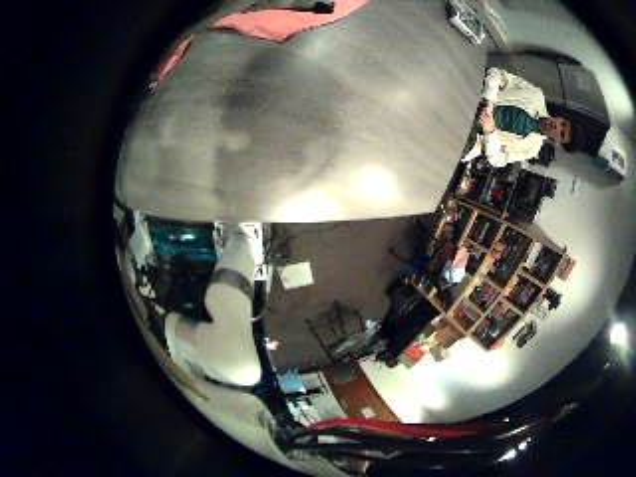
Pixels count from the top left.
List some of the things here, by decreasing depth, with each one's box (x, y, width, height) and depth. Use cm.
1. black office chair: [376, 286, 63, 82], 201.5 cm
2. pink cloth: [453, 246, 16, 22], 125.3 cm

